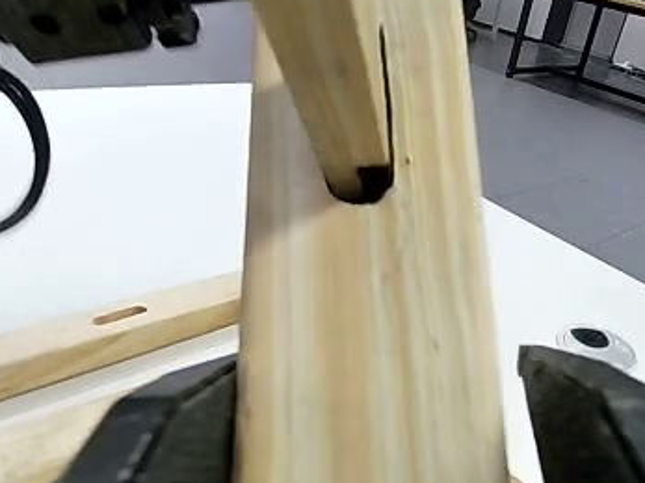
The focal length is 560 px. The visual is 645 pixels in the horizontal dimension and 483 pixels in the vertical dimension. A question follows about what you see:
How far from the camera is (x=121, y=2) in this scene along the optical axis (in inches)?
5.90

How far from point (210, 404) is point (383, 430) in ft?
0.084

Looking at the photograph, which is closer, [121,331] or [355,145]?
[355,145]

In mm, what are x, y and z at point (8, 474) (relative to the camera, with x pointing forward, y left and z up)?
(266, 138, -105)

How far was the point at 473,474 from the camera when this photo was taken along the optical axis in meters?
0.077

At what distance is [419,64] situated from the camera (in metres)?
0.109

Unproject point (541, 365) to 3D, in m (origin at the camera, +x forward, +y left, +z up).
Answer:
(0.089, -0.037, -0.021)

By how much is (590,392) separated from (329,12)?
0.196ft

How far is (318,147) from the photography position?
93 mm

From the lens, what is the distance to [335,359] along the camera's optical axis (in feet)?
0.290

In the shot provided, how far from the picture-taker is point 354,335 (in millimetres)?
90

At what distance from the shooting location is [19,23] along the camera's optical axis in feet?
0.509

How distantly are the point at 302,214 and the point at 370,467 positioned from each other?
0.044 meters

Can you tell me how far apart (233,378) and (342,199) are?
0.036m

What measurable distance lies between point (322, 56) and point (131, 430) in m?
0.052

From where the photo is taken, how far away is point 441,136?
103mm

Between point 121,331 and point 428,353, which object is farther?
point 121,331

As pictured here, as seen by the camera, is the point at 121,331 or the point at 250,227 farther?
the point at 121,331

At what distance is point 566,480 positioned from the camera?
7.7 centimetres

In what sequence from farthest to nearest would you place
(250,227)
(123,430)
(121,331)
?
(121,331) > (250,227) > (123,430)

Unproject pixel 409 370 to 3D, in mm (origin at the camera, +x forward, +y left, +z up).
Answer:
(85, -14, -20)

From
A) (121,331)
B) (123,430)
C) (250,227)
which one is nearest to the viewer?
(123,430)

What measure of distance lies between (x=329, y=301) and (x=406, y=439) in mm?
26
